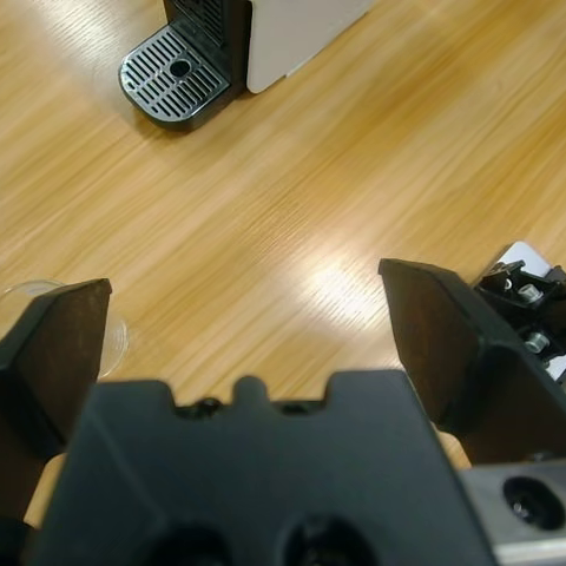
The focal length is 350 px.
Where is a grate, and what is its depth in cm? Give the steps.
Location: (168, 79)
Endpoints: (136, 47), (200, 110)
Span in the image = sqrt((200 - 136)^2 + (110 - 47)^2) = 90 px
True span: about 8.2 cm
Distance from the camera = focal length * true span / span in the image = 350 * 8.2 / 90 = 31.9 cm
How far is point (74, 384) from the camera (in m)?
0.096
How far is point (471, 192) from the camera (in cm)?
33.9
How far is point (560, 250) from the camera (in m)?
0.336
